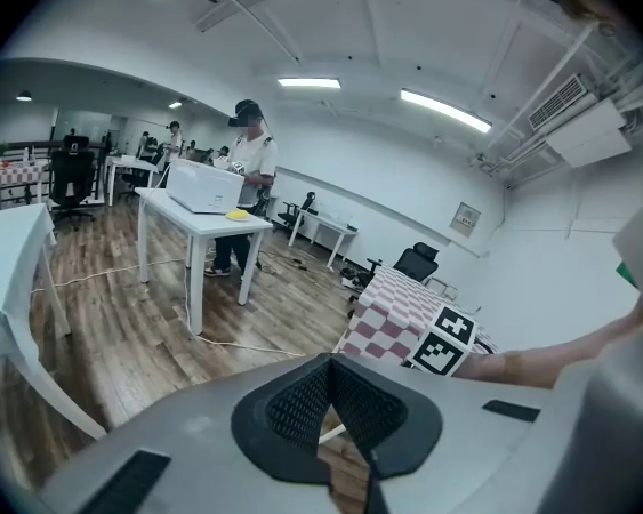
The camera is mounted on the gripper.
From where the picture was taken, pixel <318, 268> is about 2.8 m away.
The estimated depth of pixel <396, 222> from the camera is 3.2 m.
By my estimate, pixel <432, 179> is 2.8 m from the camera.
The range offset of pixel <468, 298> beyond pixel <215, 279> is 0.9 m.
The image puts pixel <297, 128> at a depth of 3.7 m.
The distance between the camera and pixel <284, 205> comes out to 4.2 m.
